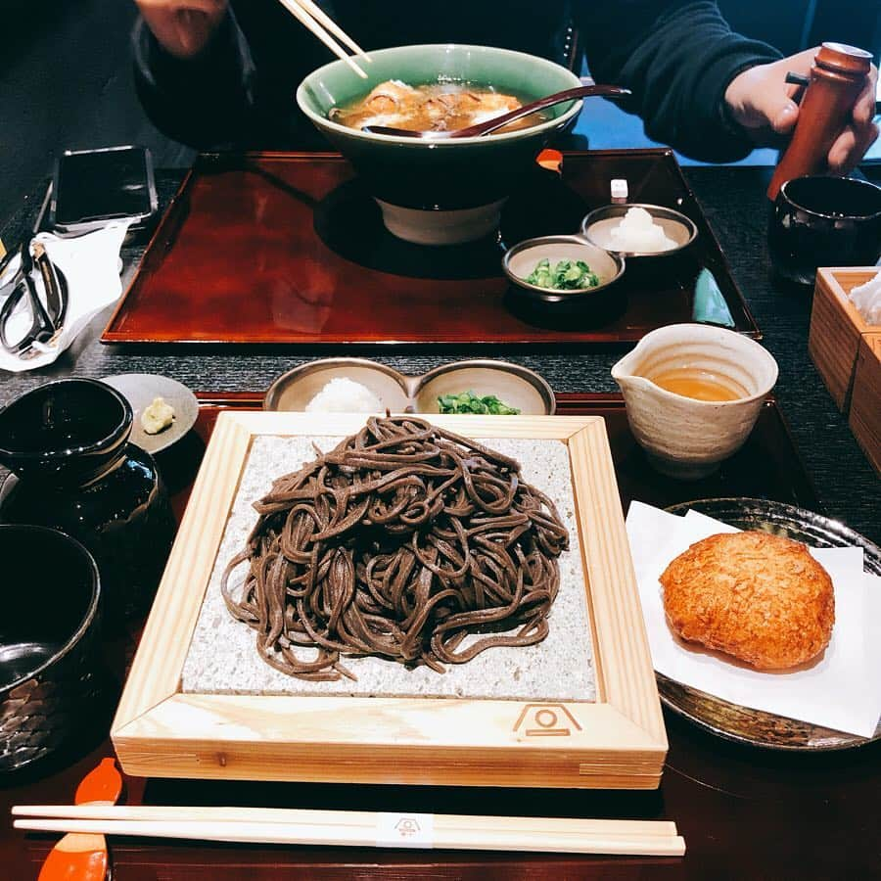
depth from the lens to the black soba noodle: 53.4 cm
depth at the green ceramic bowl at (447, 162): 73.7 cm
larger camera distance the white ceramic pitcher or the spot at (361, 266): The spot at (361, 266)
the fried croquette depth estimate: 53.1 cm
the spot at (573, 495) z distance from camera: 56.2 cm
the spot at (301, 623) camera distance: 51.3 cm
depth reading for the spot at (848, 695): 51.0 cm
